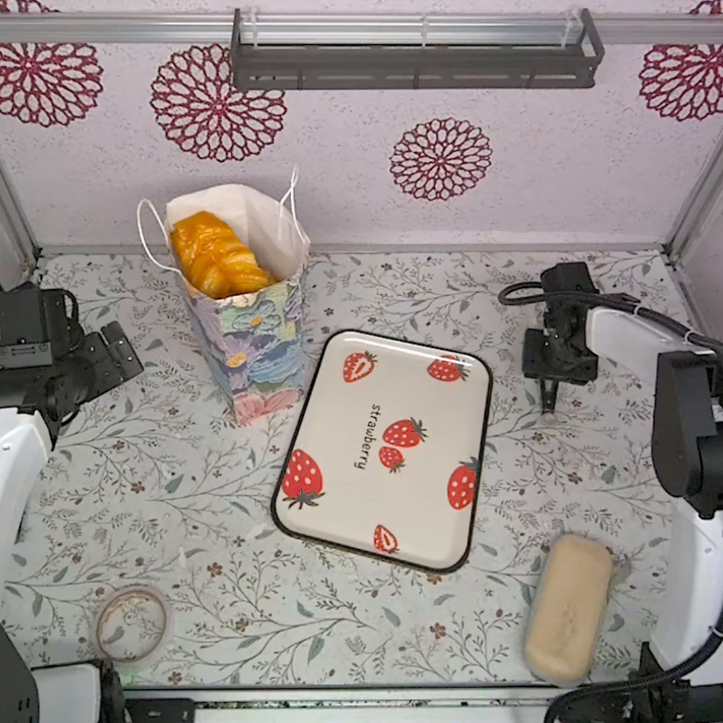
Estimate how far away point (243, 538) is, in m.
0.906
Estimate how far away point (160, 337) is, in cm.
111.8
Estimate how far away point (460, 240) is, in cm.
128.0
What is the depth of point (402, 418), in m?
1.015
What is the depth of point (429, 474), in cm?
96.3
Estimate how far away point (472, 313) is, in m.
1.154
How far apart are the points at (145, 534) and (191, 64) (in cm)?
66.7
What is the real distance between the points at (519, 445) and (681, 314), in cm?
40.5
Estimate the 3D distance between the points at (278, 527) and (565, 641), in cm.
36.8
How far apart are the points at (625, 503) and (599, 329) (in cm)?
31.4
